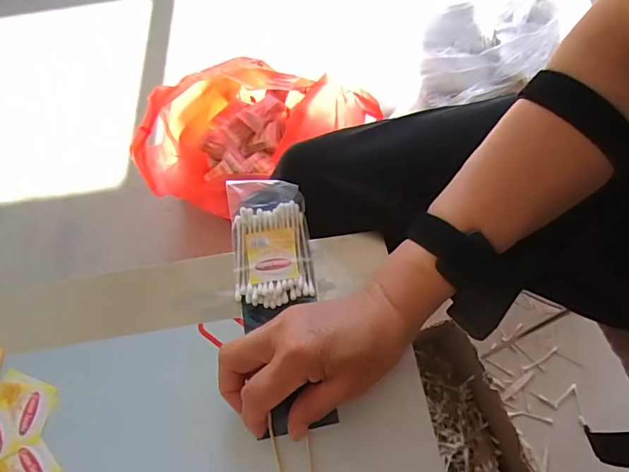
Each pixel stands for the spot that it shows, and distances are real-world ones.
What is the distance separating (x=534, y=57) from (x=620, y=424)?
0.594m

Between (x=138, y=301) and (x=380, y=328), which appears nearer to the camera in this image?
(x=380, y=328)

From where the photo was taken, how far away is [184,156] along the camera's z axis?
2.776ft

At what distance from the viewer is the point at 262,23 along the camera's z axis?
1442mm

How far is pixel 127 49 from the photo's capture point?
1.437 metres

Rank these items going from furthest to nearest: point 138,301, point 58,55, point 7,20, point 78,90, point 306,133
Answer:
point 78,90, point 58,55, point 7,20, point 306,133, point 138,301

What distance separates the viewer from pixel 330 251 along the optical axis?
375mm

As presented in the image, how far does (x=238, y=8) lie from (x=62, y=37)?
562 mm

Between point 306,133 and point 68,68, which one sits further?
point 68,68

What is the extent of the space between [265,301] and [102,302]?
0.132 m

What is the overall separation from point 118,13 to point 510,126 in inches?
52.95

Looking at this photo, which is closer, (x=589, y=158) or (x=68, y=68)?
(x=589, y=158)

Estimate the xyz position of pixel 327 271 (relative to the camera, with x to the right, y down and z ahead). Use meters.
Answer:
(0.010, 0.029, 0.365)

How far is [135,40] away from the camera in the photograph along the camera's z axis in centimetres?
139.4

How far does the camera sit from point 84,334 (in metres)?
0.349

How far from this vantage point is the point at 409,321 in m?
0.289

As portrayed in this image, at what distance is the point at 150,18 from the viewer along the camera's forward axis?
130.6 cm

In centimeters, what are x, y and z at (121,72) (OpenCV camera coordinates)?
(-67.1, -56.6, 155.1)

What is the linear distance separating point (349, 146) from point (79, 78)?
154.3 centimetres

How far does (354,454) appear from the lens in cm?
31.1

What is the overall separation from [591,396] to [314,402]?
0.644 metres

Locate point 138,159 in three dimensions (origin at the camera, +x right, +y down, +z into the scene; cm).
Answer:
(-30.5, -13.2, 77.4)

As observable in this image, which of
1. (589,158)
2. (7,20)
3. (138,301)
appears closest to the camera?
(589,158)
